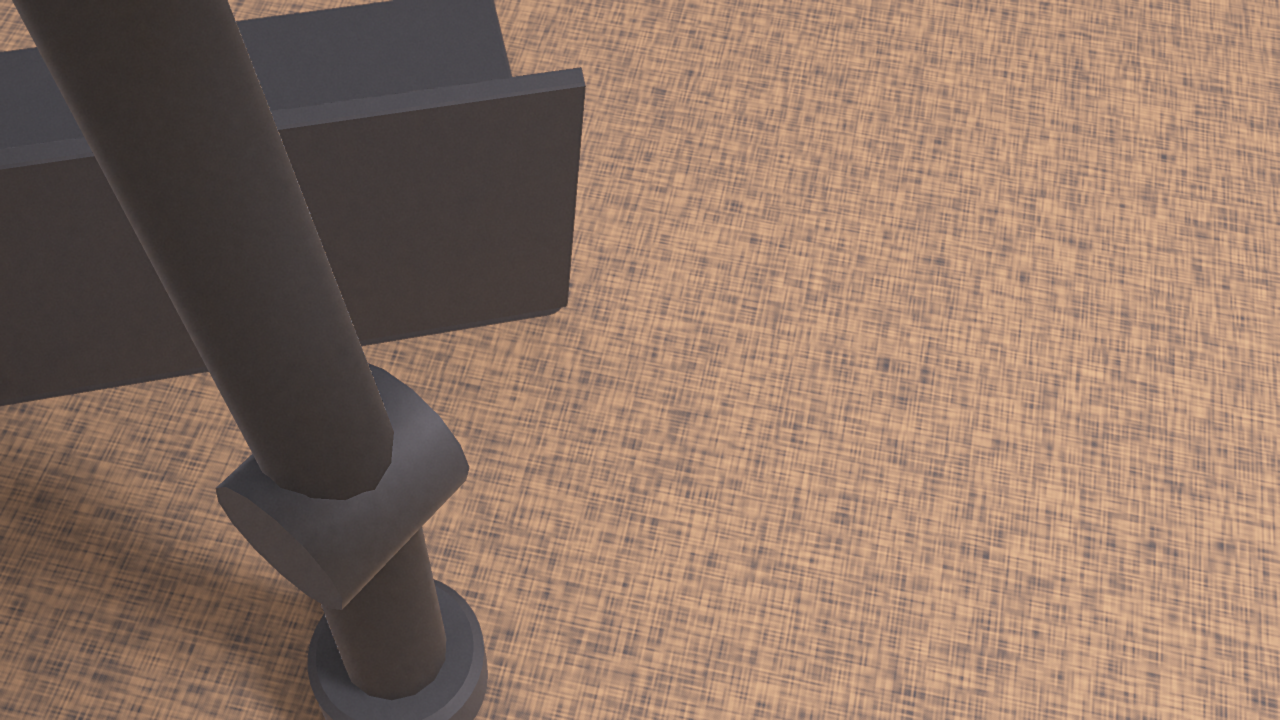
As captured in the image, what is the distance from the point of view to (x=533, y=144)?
545 mm

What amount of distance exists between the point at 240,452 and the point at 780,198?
0.307 meters

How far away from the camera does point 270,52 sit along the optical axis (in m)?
0.791

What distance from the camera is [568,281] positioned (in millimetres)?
678

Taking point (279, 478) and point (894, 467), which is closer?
point (279, 478)

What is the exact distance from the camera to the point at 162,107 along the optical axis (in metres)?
0.309

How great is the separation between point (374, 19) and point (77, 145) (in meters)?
0.344

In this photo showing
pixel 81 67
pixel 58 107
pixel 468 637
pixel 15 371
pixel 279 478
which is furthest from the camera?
pixel 58 107

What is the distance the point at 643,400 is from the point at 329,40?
287 mm

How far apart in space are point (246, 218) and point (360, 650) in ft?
0.762

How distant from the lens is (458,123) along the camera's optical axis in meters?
0.519

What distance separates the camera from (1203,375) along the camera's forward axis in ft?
2.315

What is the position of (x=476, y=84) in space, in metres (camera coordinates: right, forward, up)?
(-0.058, 0.509, 0.099)

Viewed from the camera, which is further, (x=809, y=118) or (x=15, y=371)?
(x=809, y=118)

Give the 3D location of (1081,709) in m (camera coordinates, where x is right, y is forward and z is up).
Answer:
(0.189, 0.609, -0.150)

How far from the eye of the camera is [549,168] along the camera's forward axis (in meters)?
0.566

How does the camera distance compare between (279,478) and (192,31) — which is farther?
(279,478)

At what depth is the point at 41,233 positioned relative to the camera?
0.530 m

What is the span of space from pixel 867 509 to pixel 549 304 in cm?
18.3

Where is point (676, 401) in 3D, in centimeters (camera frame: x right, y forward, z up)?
(1.8, 68.8, -2.0)

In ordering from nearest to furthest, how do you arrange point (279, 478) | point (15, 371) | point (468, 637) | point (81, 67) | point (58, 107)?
point (81, 67) < point (279, 478) < point (468, 637) < point (15, 371) < point (58, 107)

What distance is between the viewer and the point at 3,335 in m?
0.604

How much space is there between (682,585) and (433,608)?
14.1 centimetres
